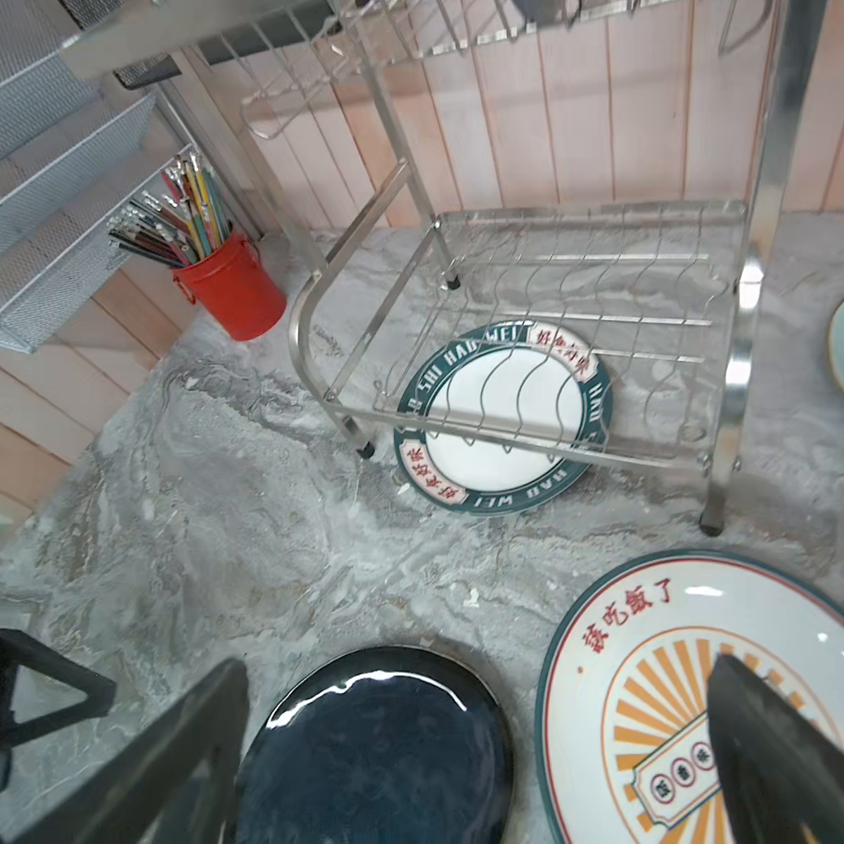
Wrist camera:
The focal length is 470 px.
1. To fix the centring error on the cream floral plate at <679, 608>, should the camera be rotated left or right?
right
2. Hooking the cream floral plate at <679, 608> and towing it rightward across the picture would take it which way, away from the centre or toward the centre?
away from the centre
